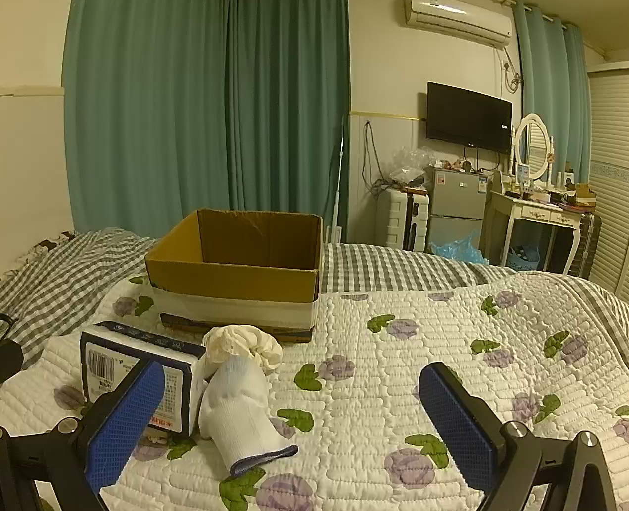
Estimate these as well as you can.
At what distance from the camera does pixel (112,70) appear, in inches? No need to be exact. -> 33 in
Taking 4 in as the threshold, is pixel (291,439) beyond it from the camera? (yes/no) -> yes
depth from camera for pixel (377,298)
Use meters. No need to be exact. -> 0.46 m
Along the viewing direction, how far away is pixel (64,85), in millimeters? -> 583 mm
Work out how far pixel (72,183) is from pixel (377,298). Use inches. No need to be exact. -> 37 in
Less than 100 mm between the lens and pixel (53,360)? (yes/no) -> no
